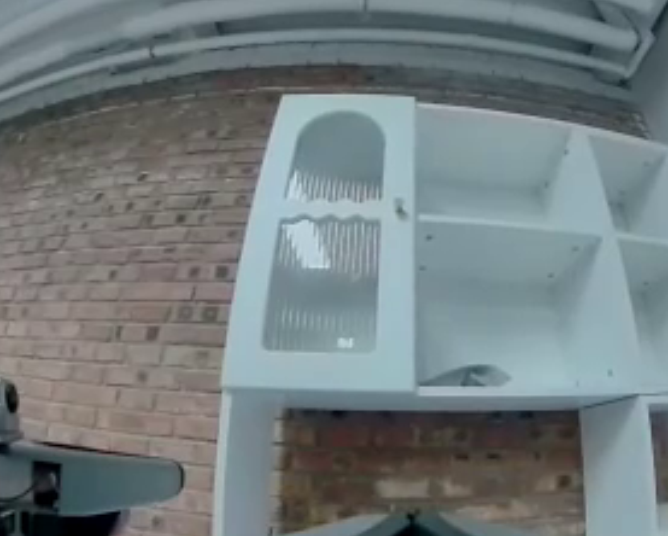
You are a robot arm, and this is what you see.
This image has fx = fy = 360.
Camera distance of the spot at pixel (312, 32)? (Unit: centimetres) 125.7 centimetres
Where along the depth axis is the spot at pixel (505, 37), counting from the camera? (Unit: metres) 1.211 metres
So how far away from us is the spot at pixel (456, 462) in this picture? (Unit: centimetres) 70.4 centimetres
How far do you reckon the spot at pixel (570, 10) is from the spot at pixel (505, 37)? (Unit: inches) 12.0 inches
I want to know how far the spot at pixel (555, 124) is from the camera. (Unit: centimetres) 74.7 centimetres
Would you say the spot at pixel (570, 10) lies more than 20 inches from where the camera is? yep
